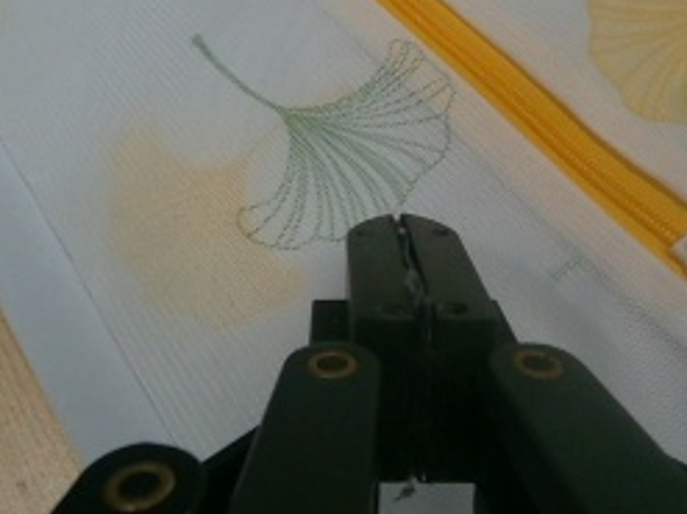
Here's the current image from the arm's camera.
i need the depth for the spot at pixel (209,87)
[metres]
The camera is 0.132 metres from the spot at pixel (209,87).
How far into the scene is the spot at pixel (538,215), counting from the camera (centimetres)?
Around 11.1 centimetres.
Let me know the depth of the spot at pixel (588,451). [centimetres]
5.5 centimetres from the camera.
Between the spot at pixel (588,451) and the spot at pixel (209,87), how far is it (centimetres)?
Somewhere around 10.8 centimetres.
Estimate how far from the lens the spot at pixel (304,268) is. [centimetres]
About 11.4 centimetres from the camera.
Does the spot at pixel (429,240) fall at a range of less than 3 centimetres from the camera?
No
